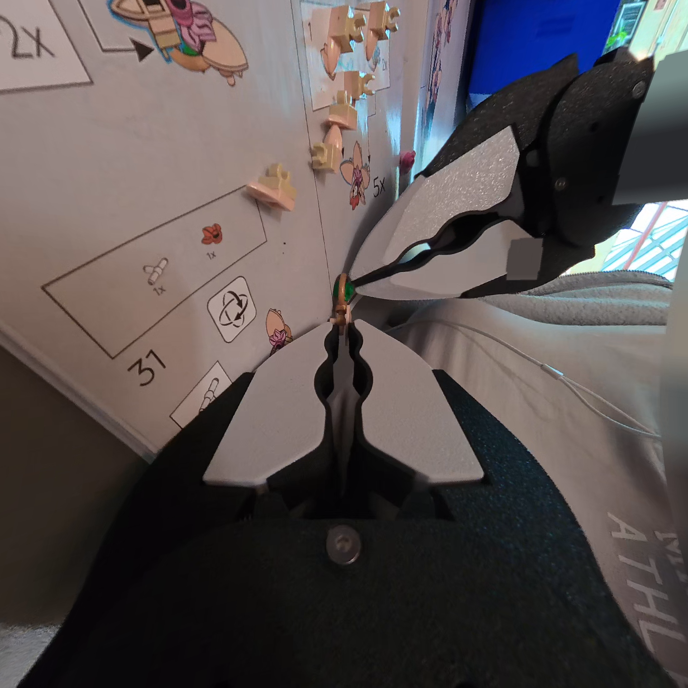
Identify the one closer to the camera: the green stud located at (348,290) or the open instruction booklet located at (149,167).
Answer:
The open instruction booklet.
Which is the closer of the two, point (439,446) or point (502,307)?
Answer:
Point (439,446).
Which is the more faraway one, point (624,588) or point (104,498)?
Answer:
Point (624,588).
What's the distance to point (249,190) from the camera position?
Answer:
About 0.079 meters.
For this image, is point (347,62) less than 0.04 meters away from the camera? Return a boolean.
Answer:
False
I need to know if point (281,63) is closer than 0.05 meters to the camera. Return a boolean.
Answer:
False
how far away is the green stud located at (348,290) from point (624,588)
Answer:
About 0.200 meters.
